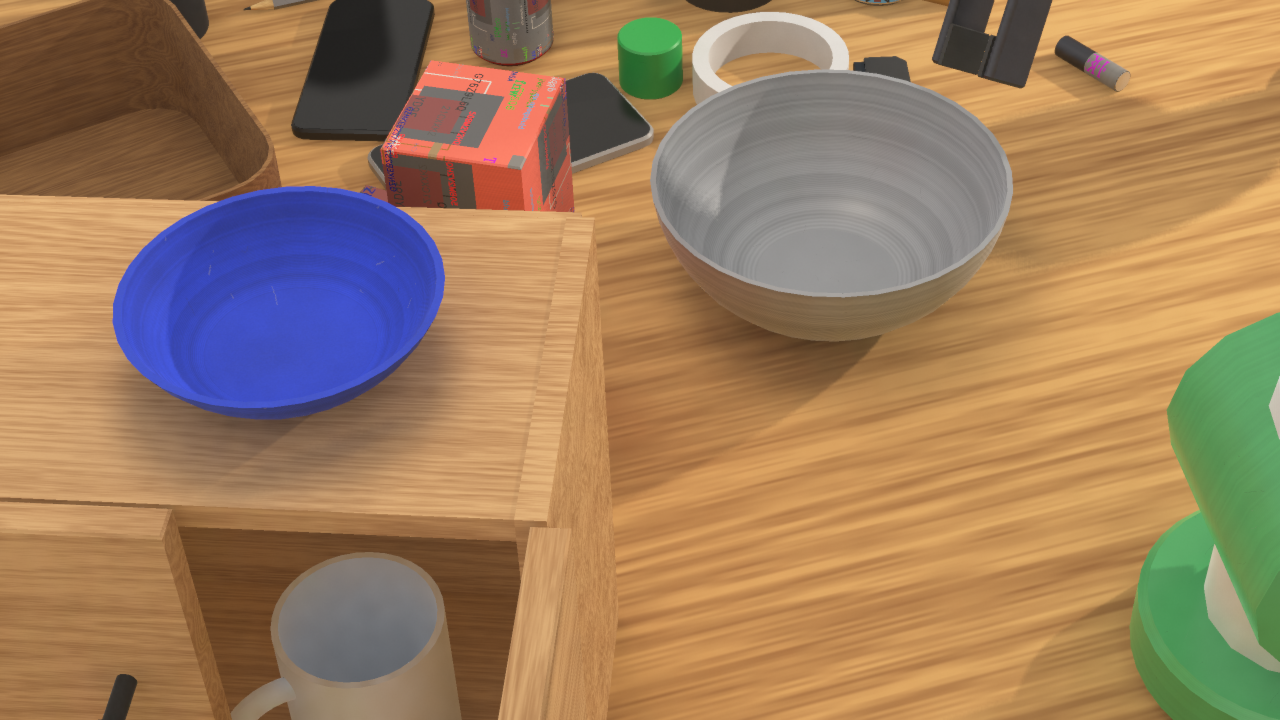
Seen from the camera, the cylinder @ <650, 58> lies at a depth of 1.238 m.
Seen from the camera, the phone @ <363, 69> lies at a depth of 1.279 m.
Seen from the camera, point <14, 648> lies at a depth of 0.737 m.
Seen from the camera, point <60, 189> lies at a depth of 1.211 m.
